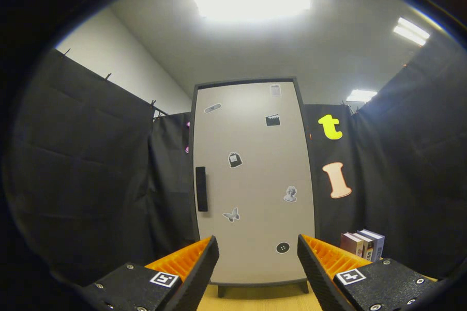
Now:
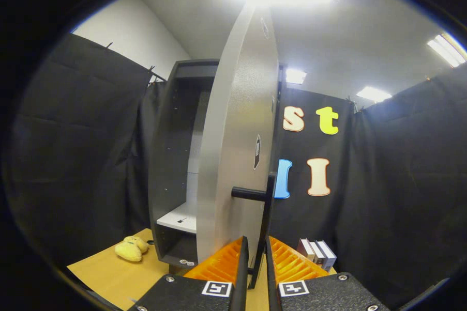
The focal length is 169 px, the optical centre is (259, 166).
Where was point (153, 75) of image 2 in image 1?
[155, 109]
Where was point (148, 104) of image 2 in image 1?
[157, 139]
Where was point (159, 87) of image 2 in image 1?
[165, 121]
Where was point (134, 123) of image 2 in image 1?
[149, 154]
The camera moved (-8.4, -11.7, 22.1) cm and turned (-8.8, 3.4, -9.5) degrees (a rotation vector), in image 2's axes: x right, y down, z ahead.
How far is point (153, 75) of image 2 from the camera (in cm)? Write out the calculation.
Match in image 1: (155, 109)
Lens distortion: too large to triangulate
Depth ≈ 113.1 cm
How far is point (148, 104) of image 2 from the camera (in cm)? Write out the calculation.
Match in image 1: (157, 139)
Lens distortion: too large to triangulate
Depth ≈ 104.3 cm
